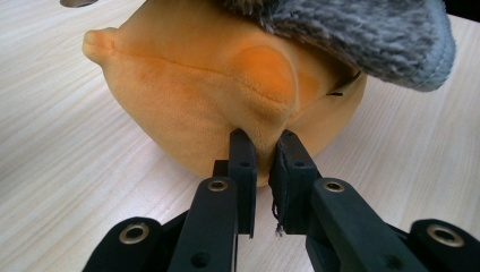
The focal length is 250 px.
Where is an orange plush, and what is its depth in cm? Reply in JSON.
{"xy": [207, 77], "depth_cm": 9.1}
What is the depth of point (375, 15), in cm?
8.1
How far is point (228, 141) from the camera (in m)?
0.10
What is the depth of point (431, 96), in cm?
20.8
